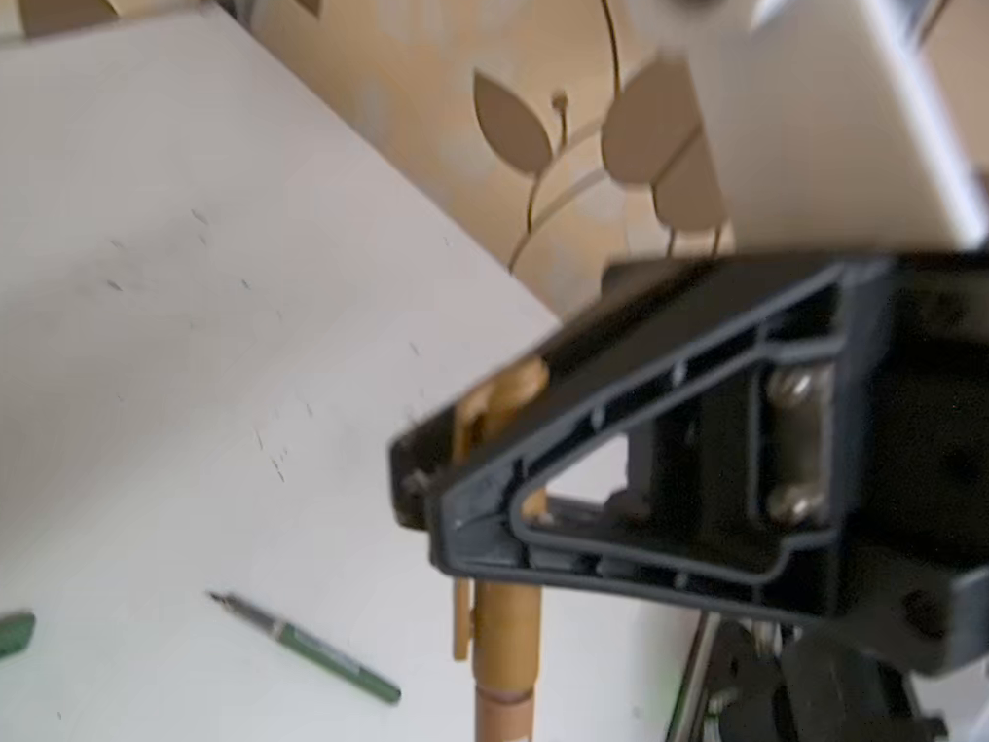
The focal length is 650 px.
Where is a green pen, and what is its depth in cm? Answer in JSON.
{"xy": [286, 632], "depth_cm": 37.3}
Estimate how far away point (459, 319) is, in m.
0.590
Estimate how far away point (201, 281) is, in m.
0.484
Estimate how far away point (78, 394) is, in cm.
39.9
